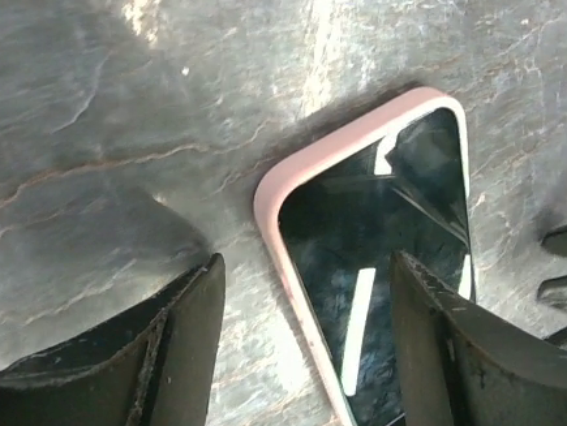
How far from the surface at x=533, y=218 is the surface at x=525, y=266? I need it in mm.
Around 34 millimetres, point to point.
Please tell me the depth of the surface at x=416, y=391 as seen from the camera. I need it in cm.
The surface at x=416, y=391 sits about 12.5 centimetres away.
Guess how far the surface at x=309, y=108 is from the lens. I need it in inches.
It's about 5.8 inches away.
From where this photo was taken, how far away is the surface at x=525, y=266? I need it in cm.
Approximately 26.9 centimetres.
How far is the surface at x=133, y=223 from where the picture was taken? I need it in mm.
That's 134 millimetres.
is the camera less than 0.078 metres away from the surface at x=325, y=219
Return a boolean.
False
